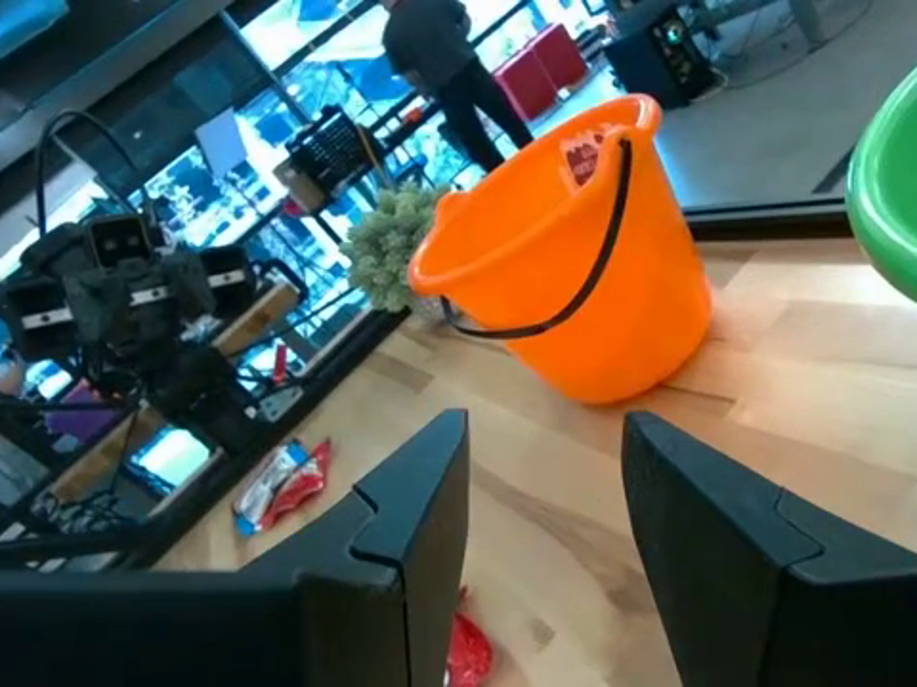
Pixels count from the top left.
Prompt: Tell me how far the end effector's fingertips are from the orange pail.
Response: 195 mm.

